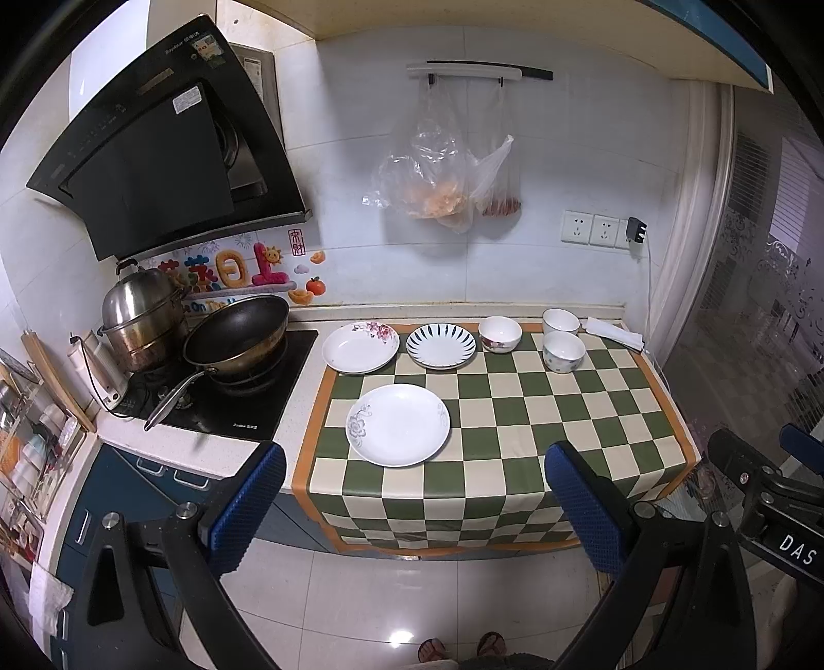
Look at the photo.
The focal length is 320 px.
Mirror this picture across its vertical midline: is the matt checked cloth at (541, 412) now right or left of centre?
Left
For a person standing where the camera is and facing the same way, which hand, left or right, is nearer to the matt checked cloth at (541, 412)?
Right
